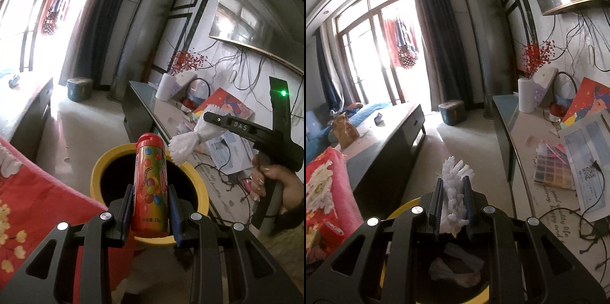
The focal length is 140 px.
In the comparison between the long side table located at (525,149) and the low dark cabinet located at (395,140), the closer to the camera is the long side table.
In the real scene, the low dark cabinet located at (395,140) and the long side table located at (525,149) are separated by 80.7 cm, point to point.
The distance between the lens and pixel (563,87) is 57.2 cm.
From where the picture was taken, pixel (529,144) is about 52.1 cm away.
Of pixel (340,86) and pixel (368,158), the more distant from the viewpoint is pixel (340,86).
The estimated depth of pixel (562,119) from the camera is 53.7 cm.
Relative to the camera, pixel (373,88) sits at a depth of 215.5 cm.
The distance between the lens and pixel (462,194) is 10.9 cm.
